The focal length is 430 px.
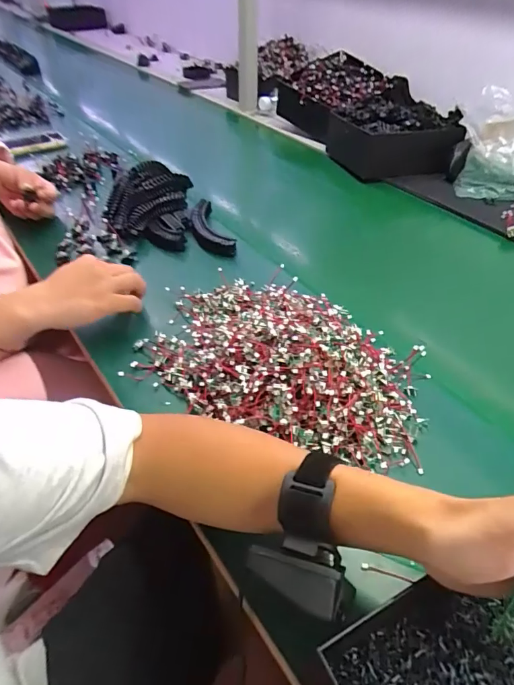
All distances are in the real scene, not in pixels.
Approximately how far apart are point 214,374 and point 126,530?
0.196 m

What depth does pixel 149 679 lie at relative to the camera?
1.391ft

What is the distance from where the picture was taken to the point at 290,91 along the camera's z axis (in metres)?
1.037

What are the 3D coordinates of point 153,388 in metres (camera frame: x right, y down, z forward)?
(-0.116, 0.051, 0.481)

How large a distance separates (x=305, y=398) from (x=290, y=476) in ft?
0.485

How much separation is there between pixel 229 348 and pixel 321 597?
0.257 metres

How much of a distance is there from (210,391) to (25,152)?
0.788 m

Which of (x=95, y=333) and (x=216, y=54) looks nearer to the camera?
(x=95, y=333)

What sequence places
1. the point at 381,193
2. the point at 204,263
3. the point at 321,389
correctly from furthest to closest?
the point at 381,193, the point at 204,263, the point at 321,389

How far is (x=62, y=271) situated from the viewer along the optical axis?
49.3 centimetres

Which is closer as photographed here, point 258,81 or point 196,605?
point 196,605

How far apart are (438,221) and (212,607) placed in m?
0.807

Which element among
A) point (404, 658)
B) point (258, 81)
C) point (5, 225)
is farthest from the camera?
point (258, 81)

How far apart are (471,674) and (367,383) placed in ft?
0.757

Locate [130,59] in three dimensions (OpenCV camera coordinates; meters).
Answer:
(-0.500, -1.122, 1.710)

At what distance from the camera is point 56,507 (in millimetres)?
290

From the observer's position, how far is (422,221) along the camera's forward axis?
92.1 cm

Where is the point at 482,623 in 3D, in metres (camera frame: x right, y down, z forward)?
(0.155, 0.193, 0.297)

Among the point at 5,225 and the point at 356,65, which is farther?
the point at 356,65

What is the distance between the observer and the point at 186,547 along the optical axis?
1.567 ft

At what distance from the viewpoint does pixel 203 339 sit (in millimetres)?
507

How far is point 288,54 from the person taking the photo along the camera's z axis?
131.2 cm

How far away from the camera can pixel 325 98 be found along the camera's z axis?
103.3 centimetres
